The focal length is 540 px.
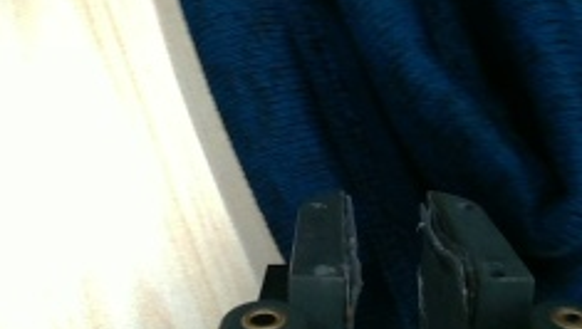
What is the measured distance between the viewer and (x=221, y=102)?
139mm

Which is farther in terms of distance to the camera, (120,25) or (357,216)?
(120,25)

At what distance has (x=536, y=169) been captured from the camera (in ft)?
0.386

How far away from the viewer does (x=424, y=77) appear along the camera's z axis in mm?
129

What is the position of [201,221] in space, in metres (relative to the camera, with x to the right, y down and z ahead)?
(-0.021, 0.014, 0.132)

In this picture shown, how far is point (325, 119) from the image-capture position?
0.138 m

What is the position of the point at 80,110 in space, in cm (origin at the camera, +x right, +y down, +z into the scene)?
(-5.2, -1.3, 13.9)

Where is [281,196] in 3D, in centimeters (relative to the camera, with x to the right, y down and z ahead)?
(-0.2, 0.8, 12.9)

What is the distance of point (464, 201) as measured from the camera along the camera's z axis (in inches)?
3.60

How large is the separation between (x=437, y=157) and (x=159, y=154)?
0.222ft

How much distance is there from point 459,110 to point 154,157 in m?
0.075

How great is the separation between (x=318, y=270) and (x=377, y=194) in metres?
0.050

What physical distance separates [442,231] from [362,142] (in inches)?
1.71

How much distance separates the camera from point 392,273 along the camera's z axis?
0.111m

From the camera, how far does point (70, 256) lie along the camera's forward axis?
12.7cm

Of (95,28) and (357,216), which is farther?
(95,28)

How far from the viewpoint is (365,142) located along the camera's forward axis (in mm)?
127

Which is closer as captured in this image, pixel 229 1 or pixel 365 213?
pixel 365 213

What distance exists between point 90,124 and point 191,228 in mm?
36

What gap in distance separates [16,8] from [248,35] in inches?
2.36

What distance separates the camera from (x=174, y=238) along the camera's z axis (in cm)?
13.0
